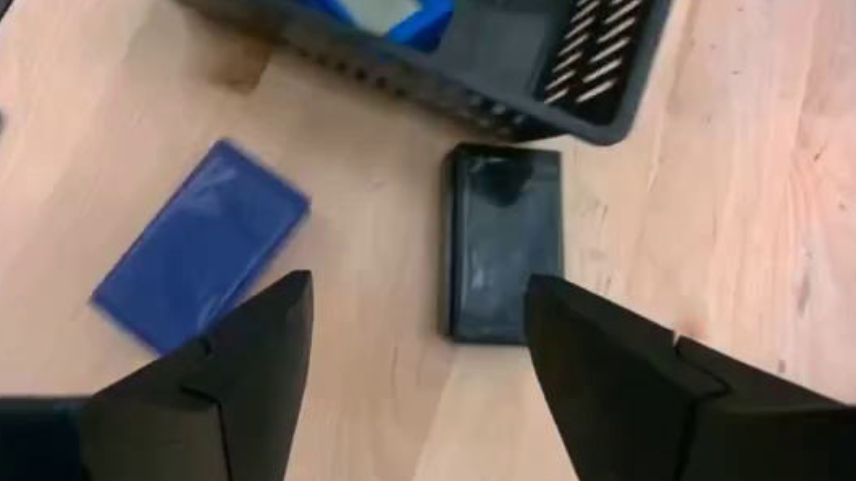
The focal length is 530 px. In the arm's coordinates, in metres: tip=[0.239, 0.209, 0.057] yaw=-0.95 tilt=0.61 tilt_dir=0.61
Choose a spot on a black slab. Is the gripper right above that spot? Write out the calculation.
Black slab: pixel (503, 241)
Spot straight below the gripper: (397, 306)
Error right in the picture ≈ 0.032 m
Error up in the picture ≈ 0.019 m
Picture right, in the arm's axes = (cos(yaw), sin(yaw)) = (cos(-0.95), sin(-0.95)) = (0.582, -0.813)
Picture up, in the arm's axes = (-sin(yaw), cos(yaw)) = (0.813, 0.582)
Move = error right × picture right + error up × picture up = 0.032 × (0.582, -0.813) + 0.019 × (0.813, 0.582) = (0.034, -0.015) m
New position = tip + move = (0.239, 0.209) + (0.034, -0.015) = (0.273, 0.194) m
Distance to move = √(0.034² + (-0.015)²) = 0.037 m
Lined up (within 0.02 m)? 0.037 ≥ 0.02, so no
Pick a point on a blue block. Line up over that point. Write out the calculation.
Blue block: pixel (201, 244)
Spot straight below the gripper: (397, 306)
Error right in the picture ≈ -0.057 m
Error up in the picture ≈ 0.016 m
Picture right, in the arm's axes = (cos(yaw), sin(yaw)) = (cos(-0.95), sin(-0.95)) = (0.582, -0.813)
Picture up, in the arm's axes = (-sin(yaw), cos(yaw)) = (0.813, 0.582)
Move = error right × picture right + error up × picture up = -0.057 × (0.582, -0.813) + 0.016 × (0.813, 0.582) = (-0.020, 0.056) m
New position = tip + move = (0.239, 0.209) + (-0.020, 0.056) = (0.219, 0.265) m
Distance to move = √((-0.020)² + 0.056²) = 0.059 m
Lined up already (within 0.02 m)? 0.059 ≥ 0.02, so no
